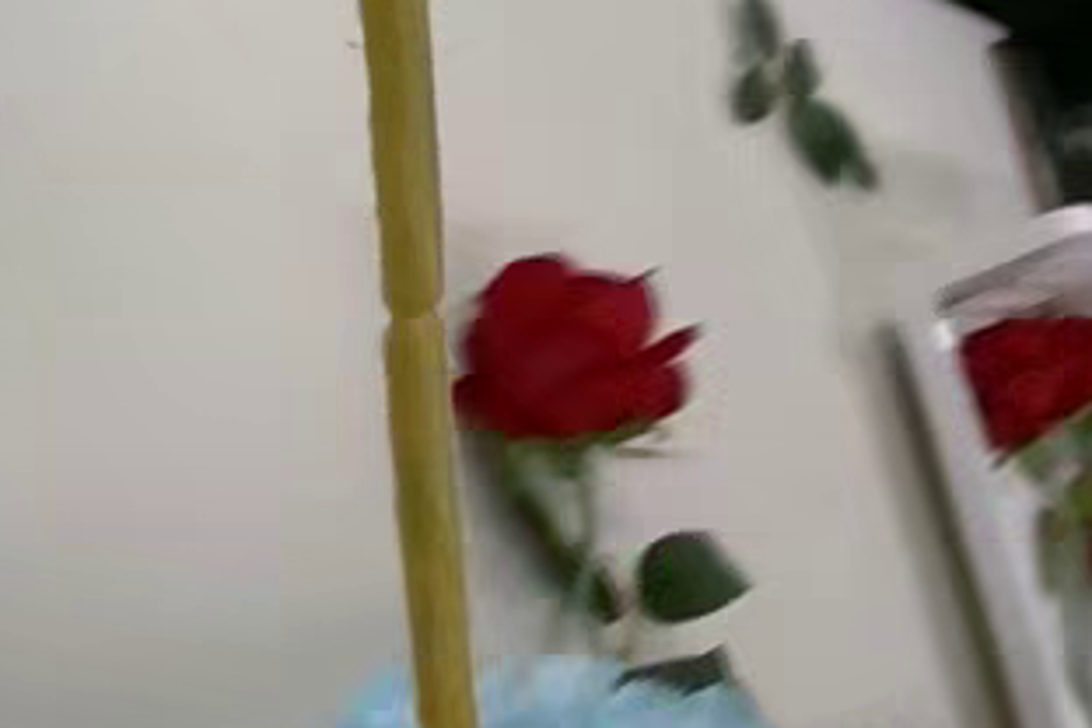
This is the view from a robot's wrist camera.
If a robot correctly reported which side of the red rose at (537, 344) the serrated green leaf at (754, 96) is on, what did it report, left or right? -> right
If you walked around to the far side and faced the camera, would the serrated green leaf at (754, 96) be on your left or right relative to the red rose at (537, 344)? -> left
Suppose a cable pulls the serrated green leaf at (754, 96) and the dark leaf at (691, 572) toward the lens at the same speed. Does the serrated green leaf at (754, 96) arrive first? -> no
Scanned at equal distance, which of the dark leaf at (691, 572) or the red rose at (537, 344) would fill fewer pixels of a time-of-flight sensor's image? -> the dark leaf
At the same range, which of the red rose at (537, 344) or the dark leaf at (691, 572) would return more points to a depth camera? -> the red rose
